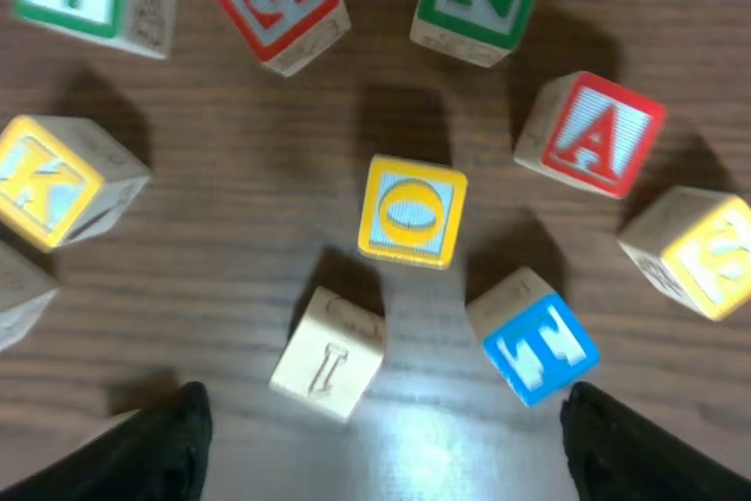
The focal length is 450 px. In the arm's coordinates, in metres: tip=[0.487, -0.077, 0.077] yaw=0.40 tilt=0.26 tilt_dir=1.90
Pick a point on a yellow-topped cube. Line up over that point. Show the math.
Yellow-topped cube: at (60, 180)
Spot straight below the gripper: (377, 295)
Error right in the picture ≈ -0.096 m
Error up in the picture ≈ 0.045 m
Picture right, in the arm's axes = (cos(yaw), sin(yaw)) = (cos(0.40), sin(0.40)) = (0.921, 0.389)
Picture up, in the arm's axes = (-sin(yaw), cos(yaw)) = (-0.389, 0.921)
Move = error right × picture right + error up × picture up = -0.096 × (0.921, 0.389) + 0.045 × (-0.389, 0.921) = (-0.106, 0.004) m
Target = tip + move = (0.487, -0.077) + (-0.106, 0.004) = (0.381, -0.073) m
Distance to move = √((-0.106)² + 0.004²) = 0.106 m
Lined up to begin with (within 0.02 m)? 0.106 ≥ 0.02, so no
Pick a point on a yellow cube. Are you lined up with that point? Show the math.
Yellow cube: at (415, 195)
Spot straight below the gripper: (377, 295)
Error right in the picture ≈ 0.011 m
Error up in the picture ≈ 0.041 m
Picture right, in the arm's axes = (cos(yaw), sin(yaw)) = (cos(0.40), sin(0.40)) = (0.921, 0.389)
Picture up, in the arm's axes = (-sin(yaw), cos(yaw)) = (-0.389, 0.921)
Move = error right × picture right + error up × picture up = 0.011 × (0.921, 0.389) + 0.041 × (-0.389, 0.921) = (-0.006, 0.042) m
Target = tip + move = (0.487, -0.077) + (-0.006, 0.042) = (0.481, -0.035) m
Distance to move = √((-0.006)² + 0.042²) = 0.042 m
Lined up (within 0.02 m)? 0.042 ≥ 0.02, so no
